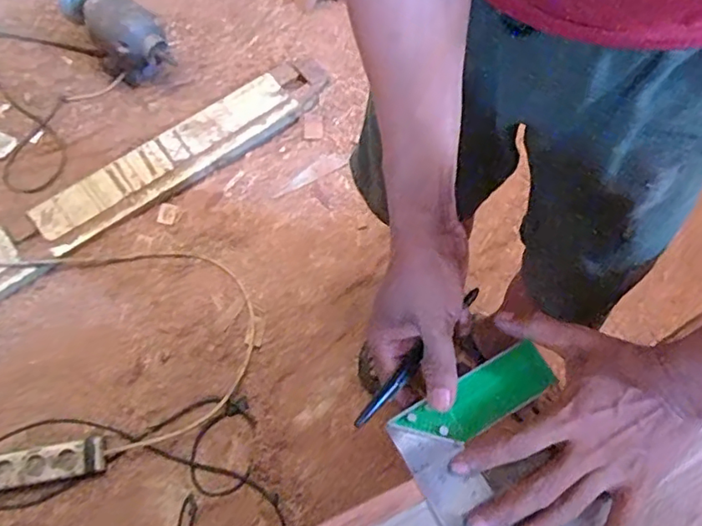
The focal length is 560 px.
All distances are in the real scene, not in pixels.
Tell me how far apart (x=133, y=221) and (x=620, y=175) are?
1.102 metres

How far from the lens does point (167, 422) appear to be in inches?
45.73

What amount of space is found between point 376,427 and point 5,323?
0.832m

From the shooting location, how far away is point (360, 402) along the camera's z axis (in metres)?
1.199

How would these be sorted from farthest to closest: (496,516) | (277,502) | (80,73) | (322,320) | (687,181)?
(80,73)
(322,320)
(277,502)
(687,181)
(496,516)

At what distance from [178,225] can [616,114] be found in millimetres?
1058

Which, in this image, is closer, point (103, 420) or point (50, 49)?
point (103, 420)

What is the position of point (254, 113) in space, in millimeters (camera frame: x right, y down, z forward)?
(-238, -369, 1409)

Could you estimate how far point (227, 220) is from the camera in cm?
132.1

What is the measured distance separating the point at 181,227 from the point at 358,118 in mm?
514

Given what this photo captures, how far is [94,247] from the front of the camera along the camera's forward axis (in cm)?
129.6

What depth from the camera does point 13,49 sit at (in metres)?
1.587

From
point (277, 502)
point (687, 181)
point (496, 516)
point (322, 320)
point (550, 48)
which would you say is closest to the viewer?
point (496, 516)

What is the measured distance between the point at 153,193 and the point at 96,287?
0.249 m

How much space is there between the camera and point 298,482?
44.64 inches

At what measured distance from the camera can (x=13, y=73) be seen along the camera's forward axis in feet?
5.222

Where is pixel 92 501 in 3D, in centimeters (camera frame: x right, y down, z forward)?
(-49.4, 45.7, 110.5)

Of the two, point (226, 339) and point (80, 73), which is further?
point (80, 73)

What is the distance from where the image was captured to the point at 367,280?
4.166 ft

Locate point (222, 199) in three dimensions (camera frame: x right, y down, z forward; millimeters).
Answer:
(-301, -148, 1341)

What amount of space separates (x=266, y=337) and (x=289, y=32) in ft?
2.889

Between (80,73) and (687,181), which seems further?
(80,73)

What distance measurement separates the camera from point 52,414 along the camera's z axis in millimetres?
1152
